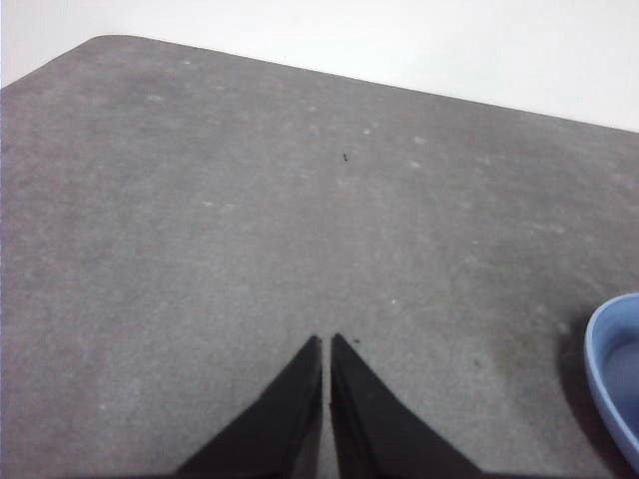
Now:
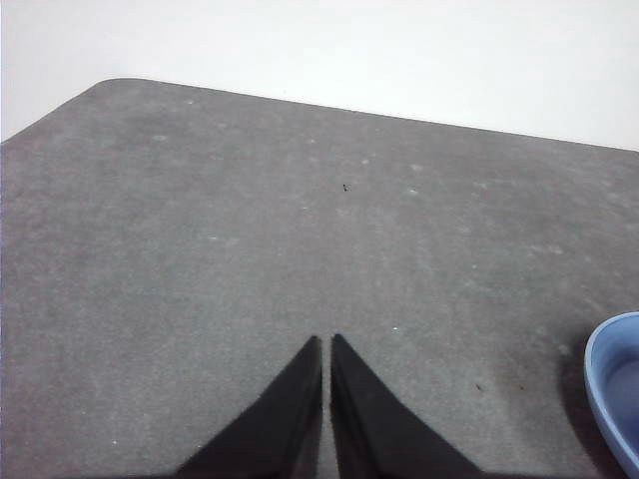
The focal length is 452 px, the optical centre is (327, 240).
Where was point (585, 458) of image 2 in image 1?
[581, 437]
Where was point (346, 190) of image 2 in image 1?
[347, 160]
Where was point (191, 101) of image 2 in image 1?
[188, 61]
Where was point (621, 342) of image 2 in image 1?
[621, 323]
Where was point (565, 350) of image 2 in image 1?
[564, 329]
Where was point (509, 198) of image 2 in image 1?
[512, 174]
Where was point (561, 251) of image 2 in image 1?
[563, 230]
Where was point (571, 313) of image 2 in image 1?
[571, 293]
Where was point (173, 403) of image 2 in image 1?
[164, 369]
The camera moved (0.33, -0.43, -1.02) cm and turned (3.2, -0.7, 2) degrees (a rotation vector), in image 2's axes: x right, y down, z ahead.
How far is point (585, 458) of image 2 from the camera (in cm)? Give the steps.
Same point in image 1: (581, 437)
Lens distortion: small
Without the rotation = (581, 437) rotated by (-3.2, 0.7, -2) degrees = (603, 460)
Shift in x = 603 − 585 = 18 px
Pixels from centre = 603 − 327 = 276 px
Depth = (focal length × move right − pixels from centre × move ahead) / shift = (452 × 0.33 − 276 × (-1.02)) / 18 = (149.16 − (-281.52)) / 18 = 430.68 / 18 = 23.9 cm
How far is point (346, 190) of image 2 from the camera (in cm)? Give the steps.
Same point in image 1: (347, 160)
Lens distortion: small
Without the rotation = (347, 160) rotated by (-3.2, 0.7, -2) degrees = (350, 185)
Shift in y = 185 − 190 = -5 px, too small to triangulate
Depth ≈ 47.5 cm
